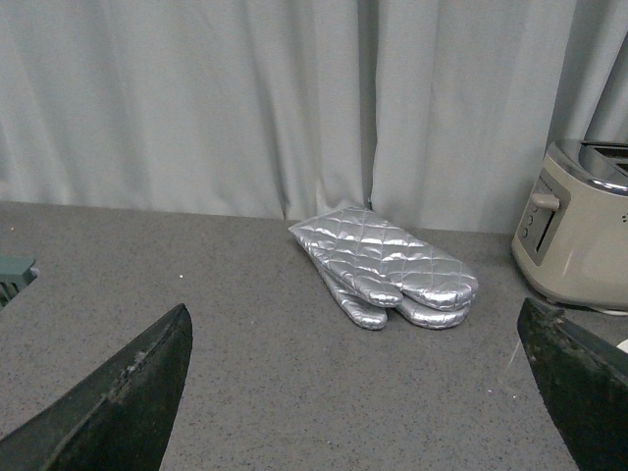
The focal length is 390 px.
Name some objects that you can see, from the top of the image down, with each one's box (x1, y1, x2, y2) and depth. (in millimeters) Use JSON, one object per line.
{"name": "beige toaster", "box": [512, 139, 628, 314], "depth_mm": 480}
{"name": "silver quilted oven mitt", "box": [289, 206, 478, 329], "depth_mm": 548}

